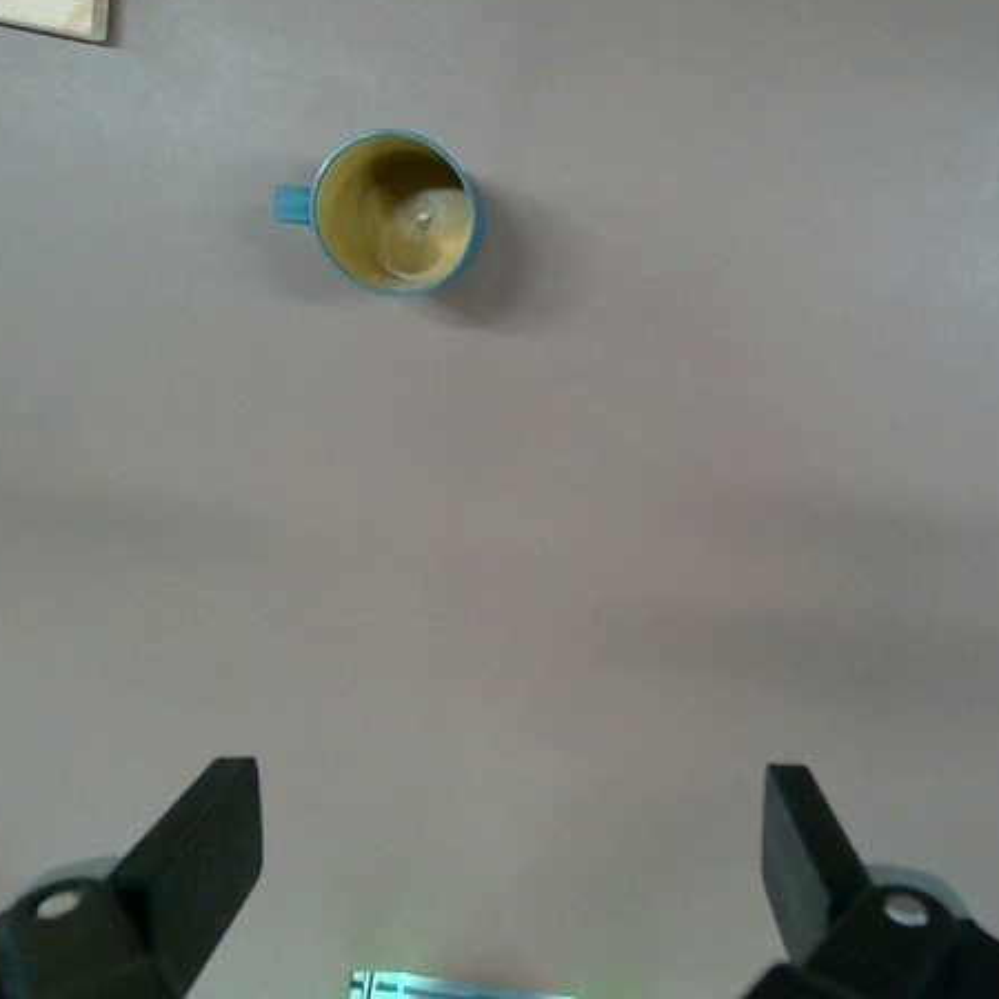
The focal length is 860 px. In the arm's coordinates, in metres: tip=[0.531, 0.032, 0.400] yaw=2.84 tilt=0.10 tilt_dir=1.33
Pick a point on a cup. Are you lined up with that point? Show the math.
Cup: pixel (389, 205)
Spot straight below the gripper: (549, 430)
Gap right in the image ~ -0.095 m
Gap up in the image ~ 0.141 m
Image right, in the arm's axes = (cos(yaw), sin(yaw)) = (cos(2.84), sin(2.84)) = (-0.955, 0.297)
Image up, in the arm's axes = (-sin(yaw), cos(yaw)) = (-0.297, -0.955)
Move = gap right * image right + gap up * image up = -0.095 * (-0.955, 0.297) + 0.141 * (-0.297, -0.955) = (0.049, -0.163) m
Target = tip + move = (0.531, 0.032) + (0.049, -0.163) = (0.580, -0.131) m
Distance to move = sqrt(0.049**2 + (-0.163)**2) = 0.170 m
Lined up (within 0.02 m)? 0.170 >= 0.02, so no
